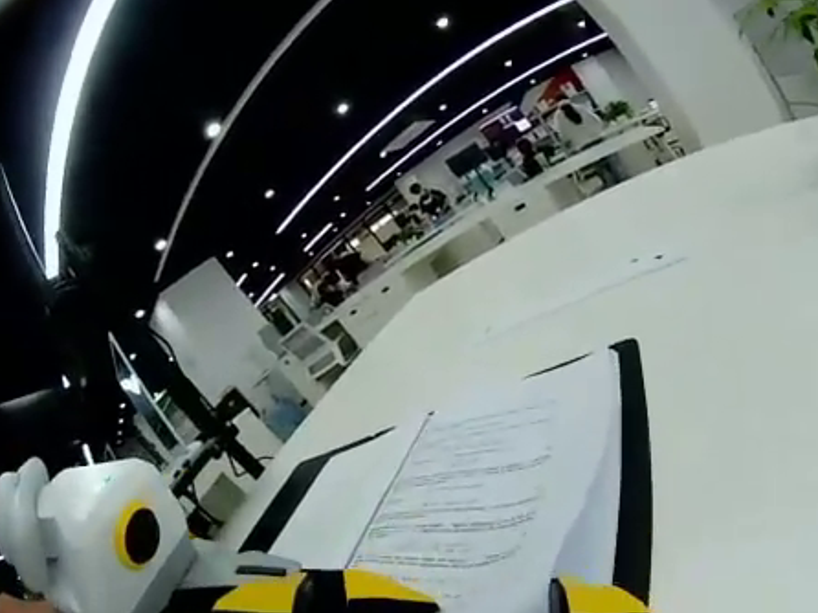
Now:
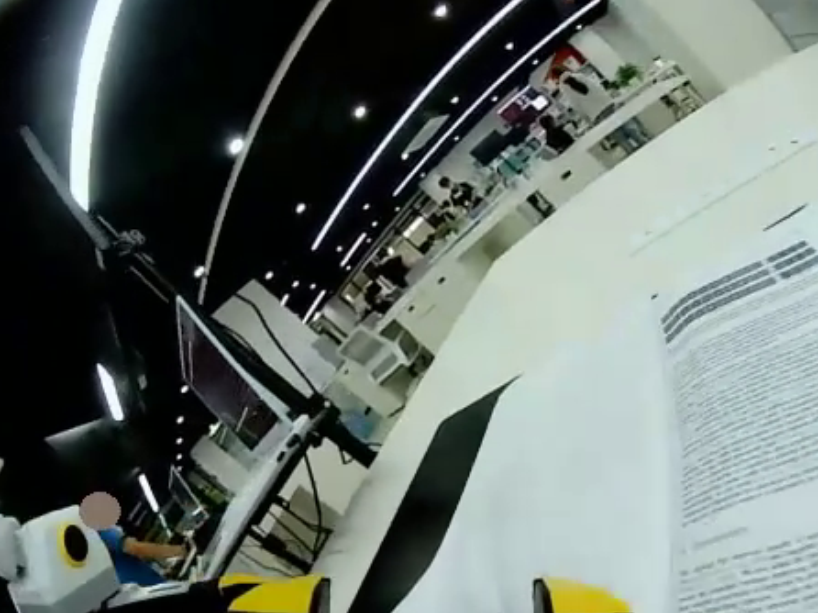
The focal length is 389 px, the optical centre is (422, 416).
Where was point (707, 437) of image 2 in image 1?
[369, 557]
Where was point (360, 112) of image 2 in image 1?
[343, 109]
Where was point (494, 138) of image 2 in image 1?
[472, 151]
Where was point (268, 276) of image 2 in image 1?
[229, 254]
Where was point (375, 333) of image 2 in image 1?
[316, 330]
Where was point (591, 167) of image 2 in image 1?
[543, 206]
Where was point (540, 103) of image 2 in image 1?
[523, 125]
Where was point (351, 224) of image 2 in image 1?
[318, 214]
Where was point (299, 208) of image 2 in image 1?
[268, 193]
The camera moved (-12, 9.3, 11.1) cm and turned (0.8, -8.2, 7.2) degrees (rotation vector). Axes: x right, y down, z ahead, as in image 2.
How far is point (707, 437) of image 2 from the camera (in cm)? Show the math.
Match in image 1: (369, 557)
Lens distortion: too large to triangulate
Depth ≈ 14.6 cm
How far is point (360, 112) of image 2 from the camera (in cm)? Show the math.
Match in image 1: (343, 109)
Lens distortion: too large to triangulate
Depth ≈ 346.5 cm
